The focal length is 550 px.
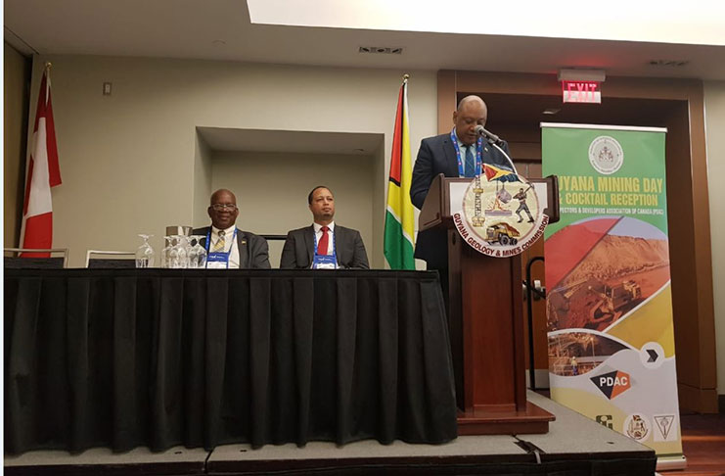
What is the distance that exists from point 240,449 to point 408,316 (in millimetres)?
650

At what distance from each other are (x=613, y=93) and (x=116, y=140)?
12.4ft

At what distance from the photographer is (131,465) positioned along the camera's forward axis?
5.01 feet

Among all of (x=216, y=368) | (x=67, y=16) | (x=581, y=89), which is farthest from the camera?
(x=581, y=89)

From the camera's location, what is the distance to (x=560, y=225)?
2963 millimetres

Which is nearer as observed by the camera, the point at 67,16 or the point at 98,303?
the point at 98,303

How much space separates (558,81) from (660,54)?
0.70m

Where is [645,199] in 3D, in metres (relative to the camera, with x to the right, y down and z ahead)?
(1.55, -0.21, 3.03)

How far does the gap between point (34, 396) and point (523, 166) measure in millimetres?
4255

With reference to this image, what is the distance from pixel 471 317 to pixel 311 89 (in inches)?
110

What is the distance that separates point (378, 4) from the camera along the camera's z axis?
3.63 metres

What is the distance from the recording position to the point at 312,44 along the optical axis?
3.78 meters

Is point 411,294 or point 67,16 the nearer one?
point 411,294

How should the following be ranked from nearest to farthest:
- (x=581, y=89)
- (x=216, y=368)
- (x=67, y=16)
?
(x=216, y=368), (x=67, y=16), (x=581, y=89)

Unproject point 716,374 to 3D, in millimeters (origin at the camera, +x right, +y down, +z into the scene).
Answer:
(2675, 1031, 4168)

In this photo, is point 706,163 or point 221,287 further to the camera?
point 706,163

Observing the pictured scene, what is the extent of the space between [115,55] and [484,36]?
2616 mm

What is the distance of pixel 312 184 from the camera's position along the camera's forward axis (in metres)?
4.91

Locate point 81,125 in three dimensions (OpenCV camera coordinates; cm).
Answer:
(-203, -81, 399)

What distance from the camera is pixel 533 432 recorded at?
1.81 meters

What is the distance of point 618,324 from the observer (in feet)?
9.52

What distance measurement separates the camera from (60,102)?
3.98 meters

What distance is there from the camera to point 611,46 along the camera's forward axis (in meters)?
3.78
